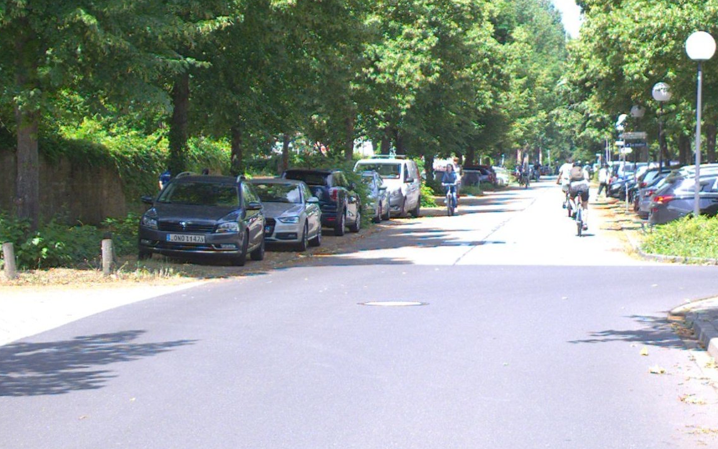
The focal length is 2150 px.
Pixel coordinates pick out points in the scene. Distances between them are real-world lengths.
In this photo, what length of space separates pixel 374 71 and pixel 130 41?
27769mm

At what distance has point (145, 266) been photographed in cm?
3208

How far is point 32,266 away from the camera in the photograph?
29.0 m

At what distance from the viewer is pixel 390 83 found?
69771mm

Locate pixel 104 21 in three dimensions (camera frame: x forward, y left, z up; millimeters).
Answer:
(29563, 3492, 2762)

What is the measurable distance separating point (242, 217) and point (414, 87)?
3850 centimetres

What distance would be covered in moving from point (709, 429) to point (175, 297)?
13.3m

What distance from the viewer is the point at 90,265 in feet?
105

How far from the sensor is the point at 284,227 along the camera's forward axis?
138ft

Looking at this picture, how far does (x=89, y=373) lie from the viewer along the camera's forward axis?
55.2ft

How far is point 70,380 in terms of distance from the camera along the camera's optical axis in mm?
16004

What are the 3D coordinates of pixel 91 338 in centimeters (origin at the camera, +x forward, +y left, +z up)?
(1976, 245, -104)

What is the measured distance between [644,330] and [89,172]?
102ft

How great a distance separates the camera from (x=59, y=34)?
101 feet

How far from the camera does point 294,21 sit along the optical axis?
4785 centimetres

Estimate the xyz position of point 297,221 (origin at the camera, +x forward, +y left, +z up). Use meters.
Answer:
(42.46, 1.21, 0.06)
